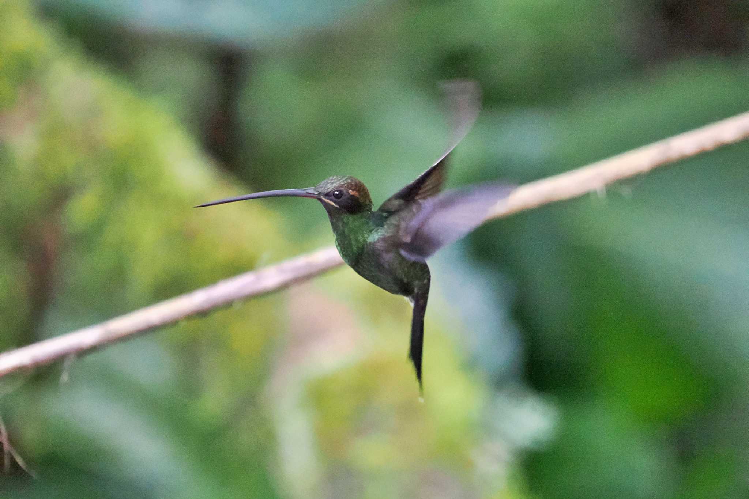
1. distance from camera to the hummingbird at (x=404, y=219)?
12.3 inches
